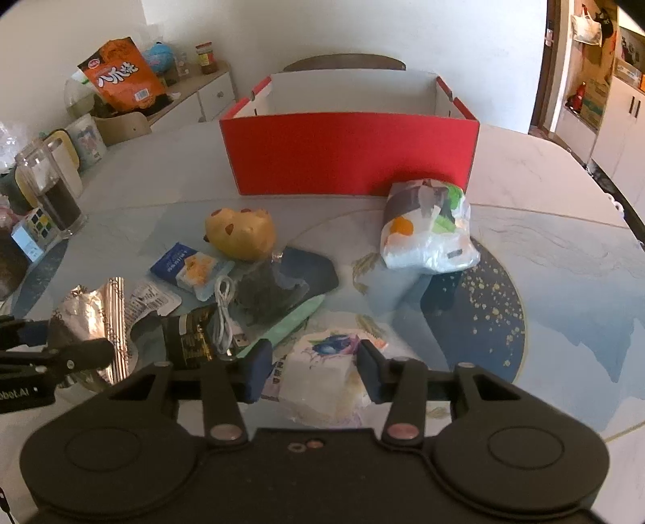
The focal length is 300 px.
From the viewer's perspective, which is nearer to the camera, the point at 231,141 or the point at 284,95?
the point at 231,141

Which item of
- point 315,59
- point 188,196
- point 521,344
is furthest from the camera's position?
point 315,59

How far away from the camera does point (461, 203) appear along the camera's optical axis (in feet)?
0.906

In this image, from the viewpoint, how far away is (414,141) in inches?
10.75

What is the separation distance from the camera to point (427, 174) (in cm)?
30.3

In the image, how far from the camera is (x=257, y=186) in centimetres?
35.1

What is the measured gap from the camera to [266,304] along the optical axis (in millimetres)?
233

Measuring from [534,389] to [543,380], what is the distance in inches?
0.54

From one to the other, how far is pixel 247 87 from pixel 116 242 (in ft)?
3.373

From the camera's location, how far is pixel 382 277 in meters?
0.265

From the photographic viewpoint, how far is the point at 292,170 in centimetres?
32.6

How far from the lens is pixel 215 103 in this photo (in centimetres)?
91.3

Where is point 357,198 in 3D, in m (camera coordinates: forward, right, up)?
(0.341, 0.048, 0.091)

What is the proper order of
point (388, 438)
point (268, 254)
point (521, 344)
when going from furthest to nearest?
point (268, 254) → point (521, 344) → point (388, 438)

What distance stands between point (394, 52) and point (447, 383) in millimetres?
1199

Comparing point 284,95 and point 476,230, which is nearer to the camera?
point 476,230

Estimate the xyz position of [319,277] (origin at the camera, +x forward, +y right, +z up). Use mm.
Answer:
(272, 3, 0)

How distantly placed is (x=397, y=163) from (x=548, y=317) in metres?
0.221

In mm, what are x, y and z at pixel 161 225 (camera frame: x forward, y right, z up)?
(350, -201, 67)

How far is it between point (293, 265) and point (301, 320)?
0.067 meters

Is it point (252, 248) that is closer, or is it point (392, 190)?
point (252, 248)

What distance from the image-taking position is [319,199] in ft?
1.133

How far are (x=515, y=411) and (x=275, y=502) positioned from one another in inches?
2.28
